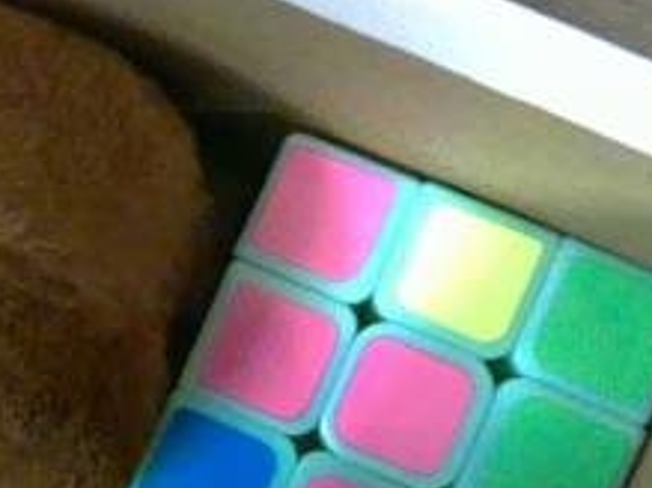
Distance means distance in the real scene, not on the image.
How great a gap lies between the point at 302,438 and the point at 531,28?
0.052 meters

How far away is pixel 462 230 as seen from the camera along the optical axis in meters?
0.119

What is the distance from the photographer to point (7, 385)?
94mm

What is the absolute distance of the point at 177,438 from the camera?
0.371 ft

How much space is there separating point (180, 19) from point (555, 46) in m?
0.041

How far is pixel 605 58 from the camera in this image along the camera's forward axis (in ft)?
0.289

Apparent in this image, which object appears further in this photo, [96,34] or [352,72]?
[96,34]

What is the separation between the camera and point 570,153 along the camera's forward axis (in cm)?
9.8

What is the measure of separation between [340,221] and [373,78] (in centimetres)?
2.2

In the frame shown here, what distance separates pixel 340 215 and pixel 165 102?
0.025 m

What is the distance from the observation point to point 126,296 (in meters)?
0.104

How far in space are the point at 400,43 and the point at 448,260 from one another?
0.111ft

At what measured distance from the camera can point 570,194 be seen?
0.109 m

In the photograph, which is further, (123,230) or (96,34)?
(96,34)

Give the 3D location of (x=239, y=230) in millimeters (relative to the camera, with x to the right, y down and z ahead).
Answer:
(-11, -2, 125)

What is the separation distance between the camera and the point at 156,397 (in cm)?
11.3

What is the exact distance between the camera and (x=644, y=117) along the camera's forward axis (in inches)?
3.52

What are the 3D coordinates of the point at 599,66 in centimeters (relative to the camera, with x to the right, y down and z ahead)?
(2.2, -1.4, 8.8)

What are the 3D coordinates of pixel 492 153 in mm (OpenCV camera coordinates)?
(16, -9, 107)

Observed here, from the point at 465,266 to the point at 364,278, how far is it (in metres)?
0.012
